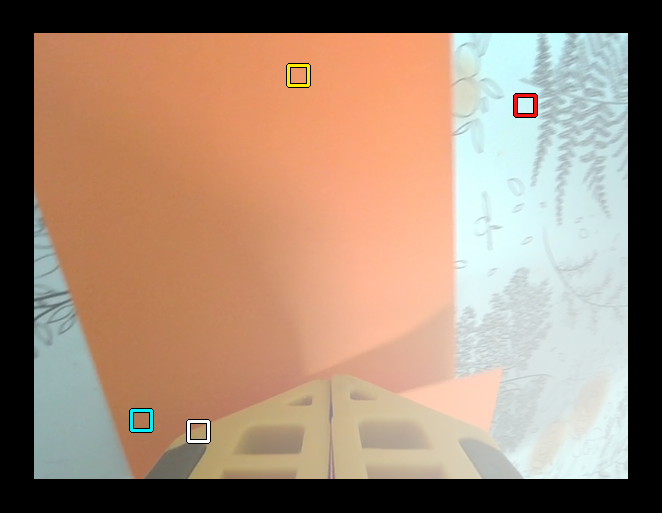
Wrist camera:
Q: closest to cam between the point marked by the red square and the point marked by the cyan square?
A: point marked by the cyan square
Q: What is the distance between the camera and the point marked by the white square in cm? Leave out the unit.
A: 6.7
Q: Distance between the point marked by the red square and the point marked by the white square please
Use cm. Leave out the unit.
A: 13.4
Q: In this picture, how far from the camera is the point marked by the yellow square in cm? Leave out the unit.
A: 8.5
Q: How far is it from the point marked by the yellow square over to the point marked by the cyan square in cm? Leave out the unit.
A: 8.1
